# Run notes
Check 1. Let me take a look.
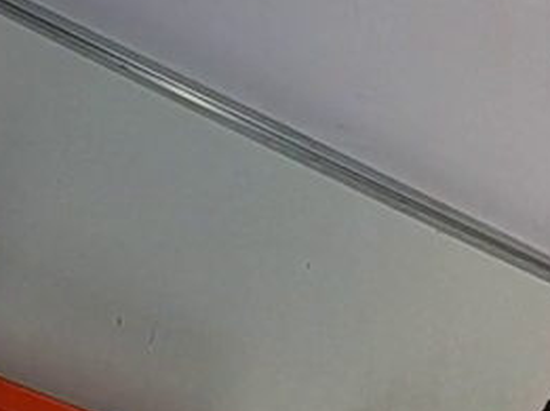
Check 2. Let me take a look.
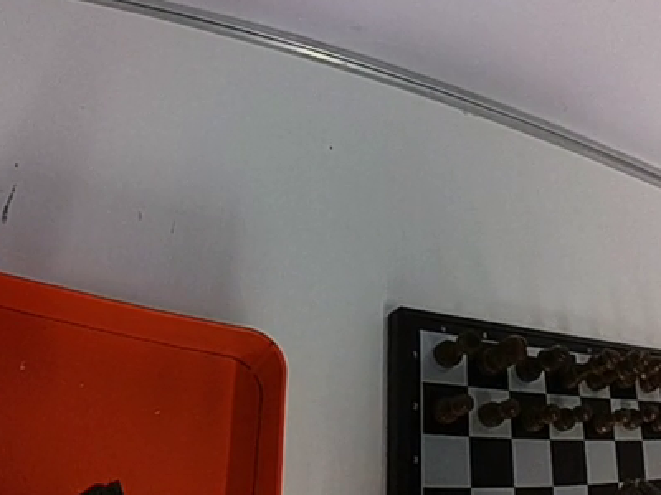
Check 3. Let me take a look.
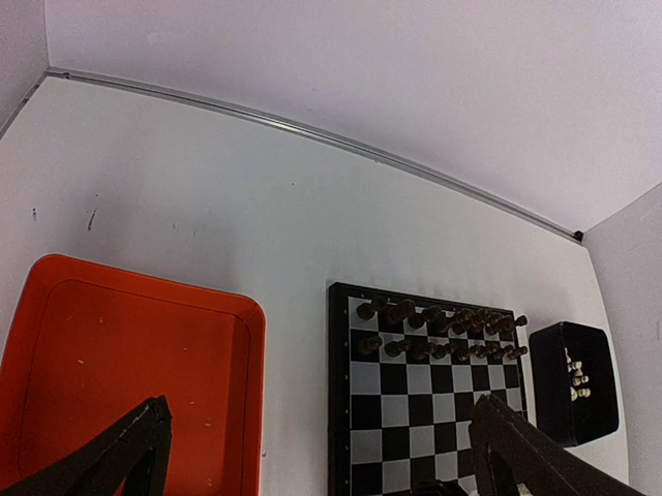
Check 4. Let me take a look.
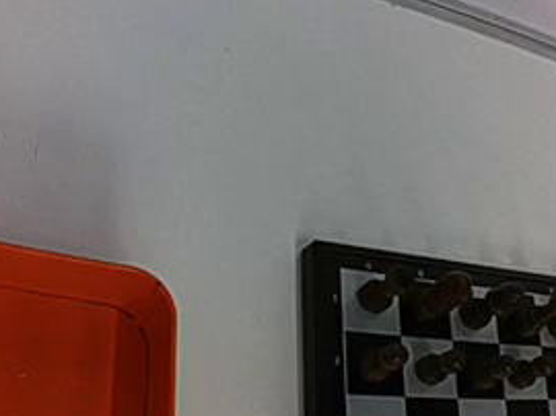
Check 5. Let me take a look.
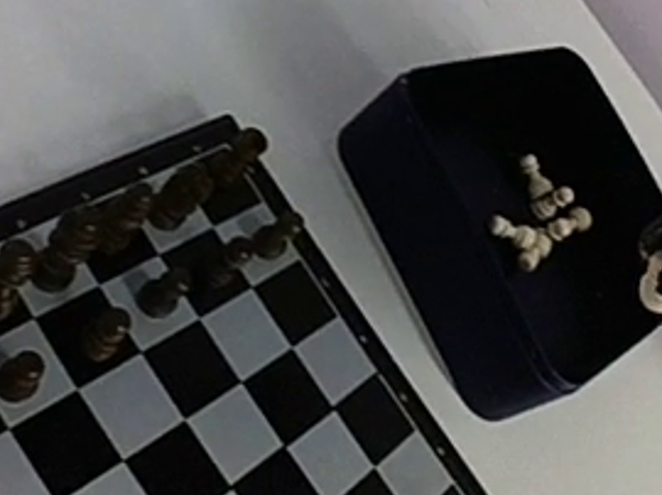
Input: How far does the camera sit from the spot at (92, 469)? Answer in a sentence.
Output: The distance from the camera to the spot at (92, 469) is 29.2 cm.
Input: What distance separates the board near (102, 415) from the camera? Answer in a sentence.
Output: From the lens, the board near (102, 415) is about 30.3 cm away.
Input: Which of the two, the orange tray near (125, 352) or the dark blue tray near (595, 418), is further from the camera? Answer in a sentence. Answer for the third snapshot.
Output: Measured from the camera, the farther of the orange tray near (125, 352) and the dark blue tray near (595, 418) is the dark blue tray.
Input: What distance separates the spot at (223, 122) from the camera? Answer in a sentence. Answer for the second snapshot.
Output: The camera depth at the spot at (223, 122) is 37.7 cm.
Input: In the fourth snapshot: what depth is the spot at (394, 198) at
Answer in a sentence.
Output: The spot at (394, 198) lies at roughly 40.2 cm from the camera.
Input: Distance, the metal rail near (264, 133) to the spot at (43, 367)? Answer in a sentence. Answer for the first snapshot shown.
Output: Measured point to point, the metal rail near (264, 133) and the spot at (43, 367) are 26.2 cm apart.
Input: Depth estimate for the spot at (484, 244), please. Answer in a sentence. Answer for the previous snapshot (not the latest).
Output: Seen from the camera, the spot at (484, 244) lies at a depth of 41.4 cm.
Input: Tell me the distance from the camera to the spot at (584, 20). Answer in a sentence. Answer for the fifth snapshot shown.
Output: From where the picture was taken, the spot at (584, 20) is about 67.1 cm away.
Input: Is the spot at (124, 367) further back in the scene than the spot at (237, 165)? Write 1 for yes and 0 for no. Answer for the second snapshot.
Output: 0
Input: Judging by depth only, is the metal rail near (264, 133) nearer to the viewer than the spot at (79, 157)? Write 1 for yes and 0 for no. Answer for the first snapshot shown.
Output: 0
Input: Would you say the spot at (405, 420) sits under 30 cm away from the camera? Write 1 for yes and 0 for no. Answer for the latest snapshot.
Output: 0
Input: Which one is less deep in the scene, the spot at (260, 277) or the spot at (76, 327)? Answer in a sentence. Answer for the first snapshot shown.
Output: Of the spot at (260, 277) and the spot at (76, 327), the lower depth value goes to the spot at (76, 327).
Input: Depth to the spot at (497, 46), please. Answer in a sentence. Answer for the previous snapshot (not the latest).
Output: Seen from the camera, the spot at (497, 46) lies at a depth of 50.7 cm.
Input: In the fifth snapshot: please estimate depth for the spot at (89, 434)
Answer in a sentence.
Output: The spot at (89, 434) has a depth from the camera of 29.7 cm.
